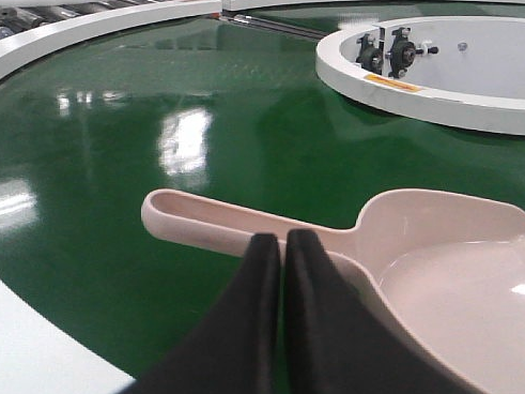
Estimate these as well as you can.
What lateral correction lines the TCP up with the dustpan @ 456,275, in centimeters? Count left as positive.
-12.7

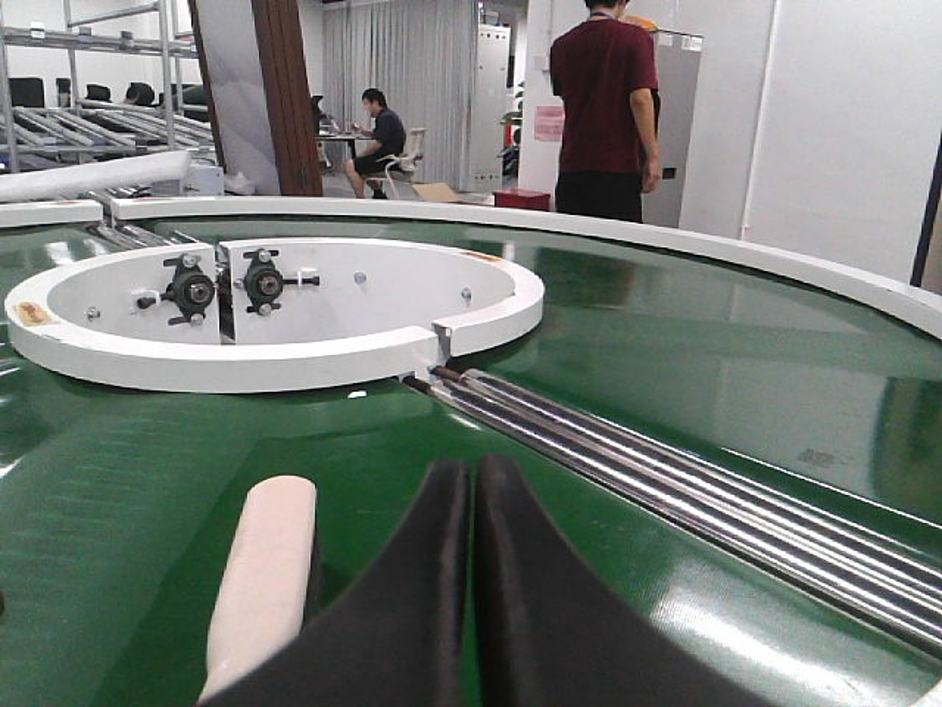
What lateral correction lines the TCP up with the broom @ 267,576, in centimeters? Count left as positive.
8.8

